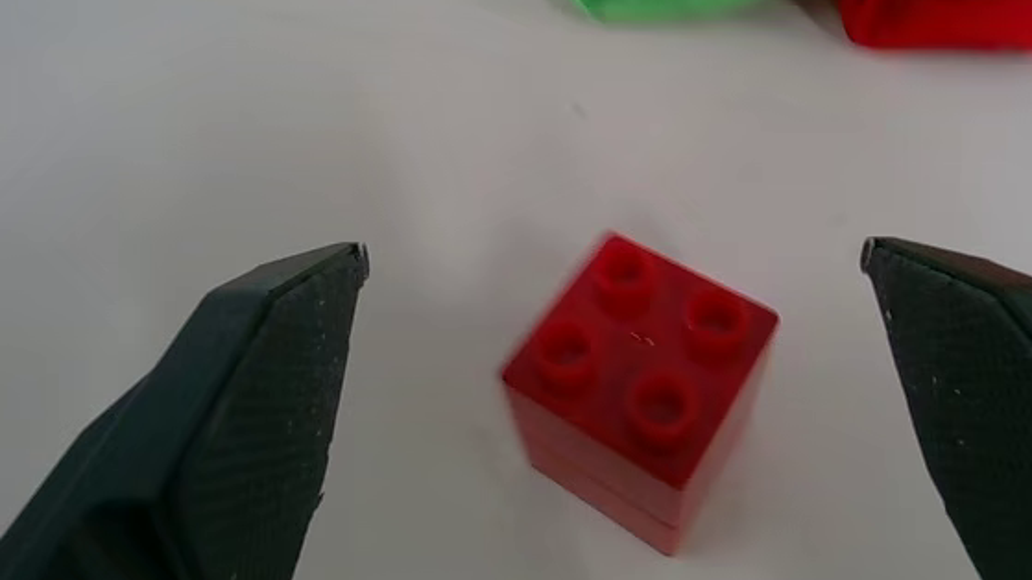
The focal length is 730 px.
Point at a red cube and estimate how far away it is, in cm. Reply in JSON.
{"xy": [634, 379], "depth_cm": 11.1}
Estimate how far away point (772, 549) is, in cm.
12.2
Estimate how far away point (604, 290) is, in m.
0.118
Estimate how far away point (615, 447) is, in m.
0.107
